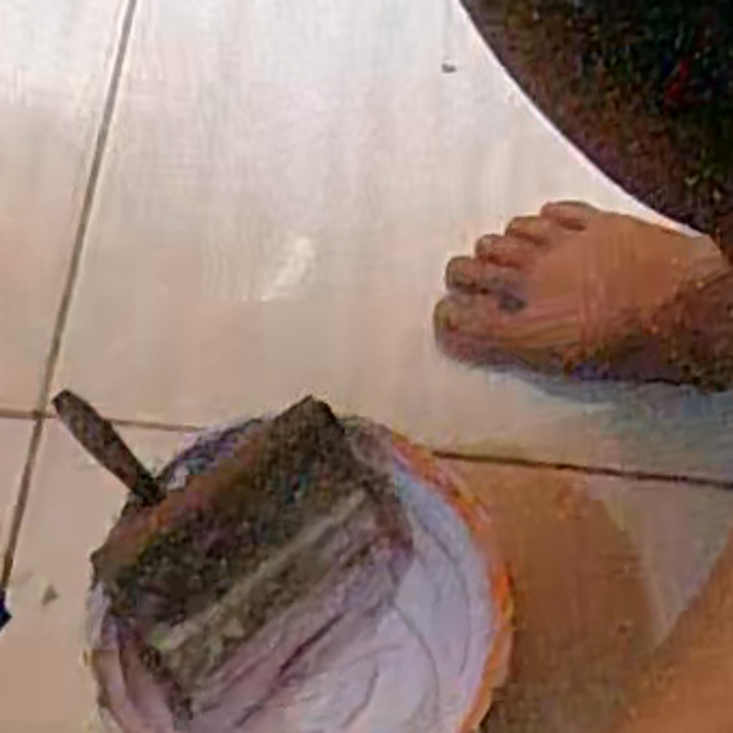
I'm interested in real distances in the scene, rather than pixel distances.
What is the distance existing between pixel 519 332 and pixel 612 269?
0.058 metres

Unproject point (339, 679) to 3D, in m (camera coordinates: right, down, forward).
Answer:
(-0.012, 0.141, 0.577)

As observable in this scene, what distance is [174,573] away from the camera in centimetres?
52.7

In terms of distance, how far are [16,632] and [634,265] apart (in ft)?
1.171

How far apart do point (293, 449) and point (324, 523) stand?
37 mm

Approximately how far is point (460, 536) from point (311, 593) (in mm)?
71

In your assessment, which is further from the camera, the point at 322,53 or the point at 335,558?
the point at 322,53

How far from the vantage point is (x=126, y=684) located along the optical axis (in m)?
0.520

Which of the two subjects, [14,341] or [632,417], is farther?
[14,341]

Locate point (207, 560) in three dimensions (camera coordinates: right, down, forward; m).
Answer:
(-0.066, 0.081, 0.535)

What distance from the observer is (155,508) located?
521 mm

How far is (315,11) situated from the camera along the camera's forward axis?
2.617 feet

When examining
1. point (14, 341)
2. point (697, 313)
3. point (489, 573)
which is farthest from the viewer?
point (14, 341)

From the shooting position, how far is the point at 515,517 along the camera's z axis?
0.546m

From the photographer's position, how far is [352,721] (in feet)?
1.895

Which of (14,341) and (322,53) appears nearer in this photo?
(322,53)

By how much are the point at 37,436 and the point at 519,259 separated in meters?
0.265

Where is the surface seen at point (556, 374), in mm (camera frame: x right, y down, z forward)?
(101, 4, 685)

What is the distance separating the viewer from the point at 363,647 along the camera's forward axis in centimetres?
58.5

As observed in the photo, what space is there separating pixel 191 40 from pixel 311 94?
0.280 ft

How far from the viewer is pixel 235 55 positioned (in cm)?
80.7

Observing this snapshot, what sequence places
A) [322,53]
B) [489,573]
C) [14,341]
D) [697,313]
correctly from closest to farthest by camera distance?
[489,573] < [697,313] < [322,53] < [14,341]

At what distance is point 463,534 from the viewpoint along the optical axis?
0.550 meters
